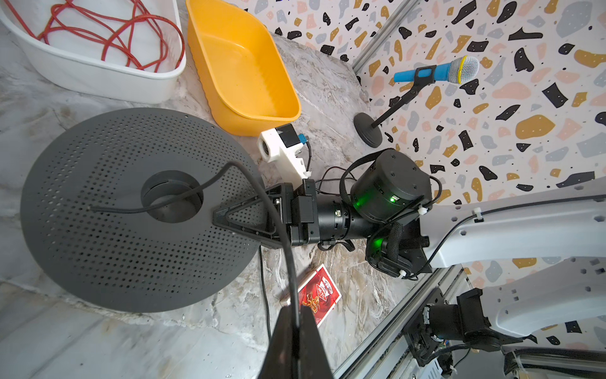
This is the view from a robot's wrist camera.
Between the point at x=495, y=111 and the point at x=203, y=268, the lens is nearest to the point at x=203, y=268.
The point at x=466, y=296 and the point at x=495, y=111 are 501 millimetres apart.
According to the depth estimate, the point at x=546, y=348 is 581 millimetres from the camera.
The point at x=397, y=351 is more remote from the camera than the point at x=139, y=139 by 190 millimetres.
